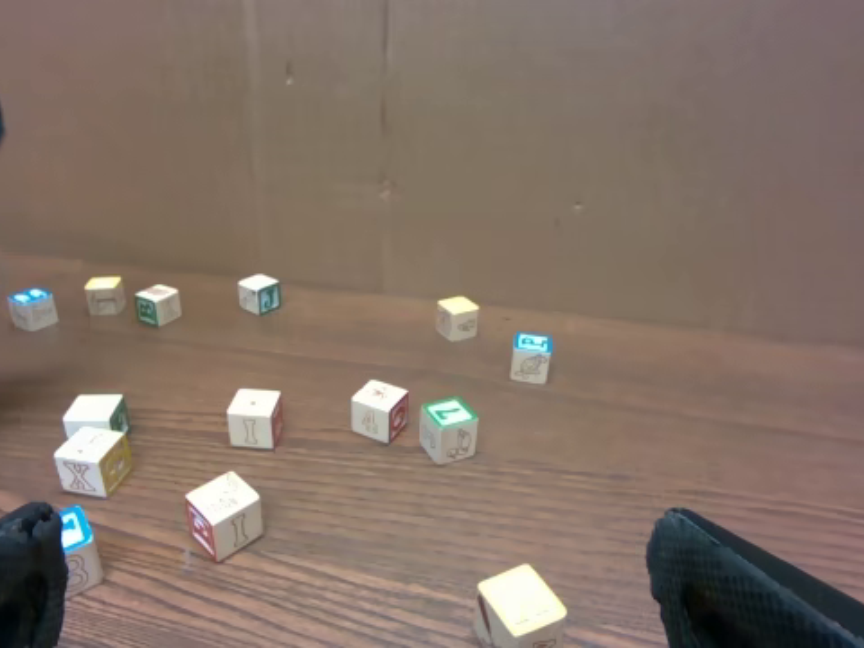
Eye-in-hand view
The white cube seen at (225, 519) is approximately 0.040 meters in width.
The z-distance from the camera to the pale yellow cube seen at (517, 614) is 0.252 meters.
